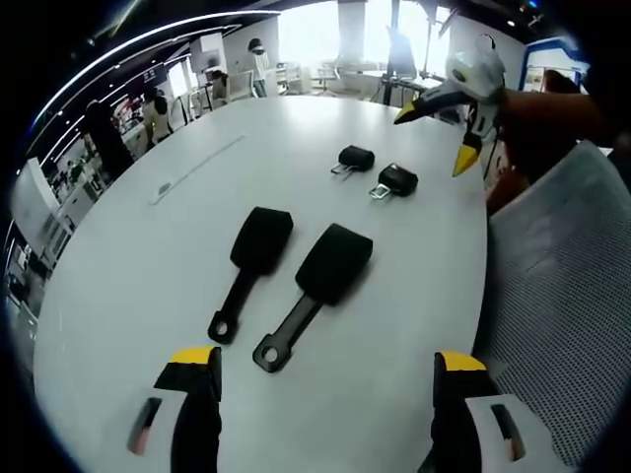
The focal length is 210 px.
viewer distance to point x=331, y=215:
26 cm
measured depth of point x=292, y=78:
279 cm
point x=275, y=327 depth from viewpoint:
18 cm
point x=315, y=326 z-depth:
18 cm
point x=208, y=276 camera range:
21 cm
range point x=315, y=326 to point x=208, y=276:
13 cm
distance camera to point x=287, y=426:
13 cm
3D dist point x=275, y=327 to point x=280, y=302:
3 cm
